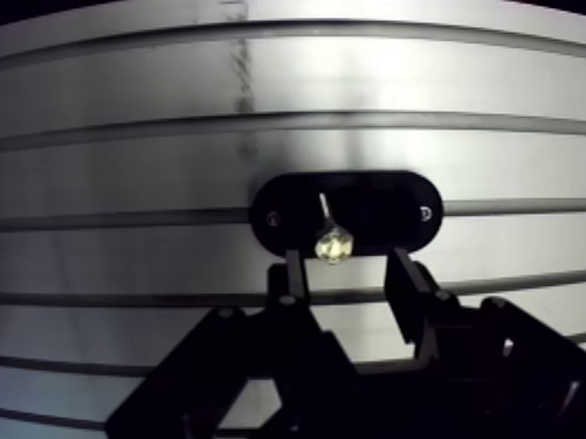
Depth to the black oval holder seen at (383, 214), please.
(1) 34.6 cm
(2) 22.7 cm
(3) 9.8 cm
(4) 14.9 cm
(2) 22.7 cm
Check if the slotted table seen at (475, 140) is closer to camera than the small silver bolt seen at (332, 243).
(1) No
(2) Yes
(1) No
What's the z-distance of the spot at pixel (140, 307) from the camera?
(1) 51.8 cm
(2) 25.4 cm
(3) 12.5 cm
(2) 25.4 cm
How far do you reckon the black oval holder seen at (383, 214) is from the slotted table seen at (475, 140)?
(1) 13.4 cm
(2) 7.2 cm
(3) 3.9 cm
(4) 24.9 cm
(2) 7.2 cm
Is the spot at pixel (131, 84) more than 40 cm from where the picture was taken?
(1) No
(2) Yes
(1) No
